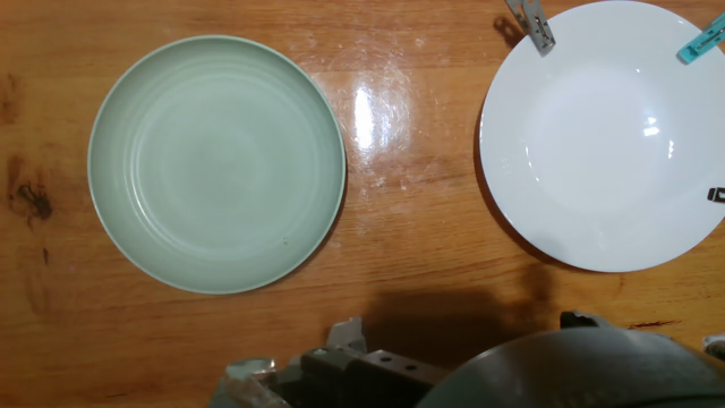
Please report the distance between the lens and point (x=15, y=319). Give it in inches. 16.9
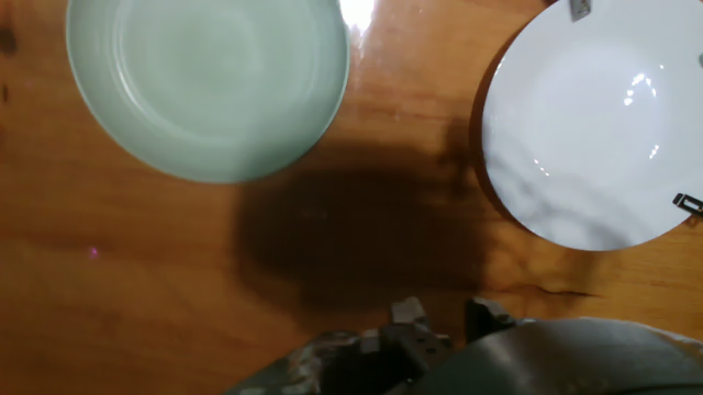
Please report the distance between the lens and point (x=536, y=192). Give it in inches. 15.9
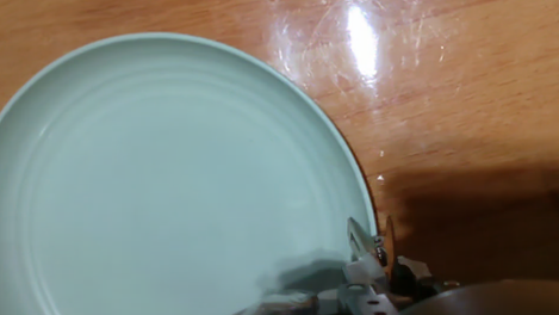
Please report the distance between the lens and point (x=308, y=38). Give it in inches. 10.2
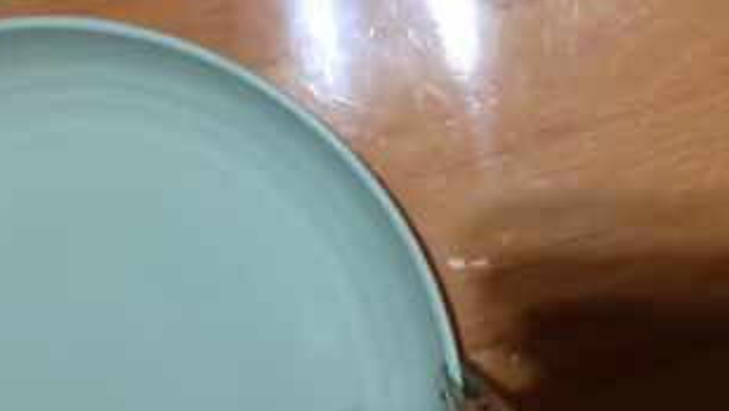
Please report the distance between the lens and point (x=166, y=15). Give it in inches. 11.1
